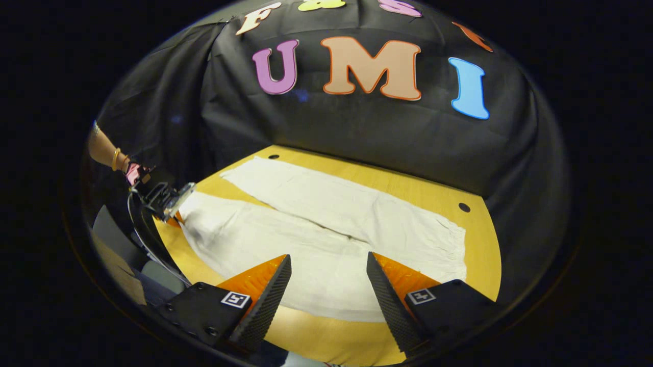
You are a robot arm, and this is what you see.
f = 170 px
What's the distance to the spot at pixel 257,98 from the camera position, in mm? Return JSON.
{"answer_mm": 517}
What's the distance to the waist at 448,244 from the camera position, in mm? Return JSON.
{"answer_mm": 285}
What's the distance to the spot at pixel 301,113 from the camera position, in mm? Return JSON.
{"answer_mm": 514}
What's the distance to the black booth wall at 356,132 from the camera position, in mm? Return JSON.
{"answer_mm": 491}
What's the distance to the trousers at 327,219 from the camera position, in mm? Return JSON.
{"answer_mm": 375}
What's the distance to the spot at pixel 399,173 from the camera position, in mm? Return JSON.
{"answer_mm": 540}
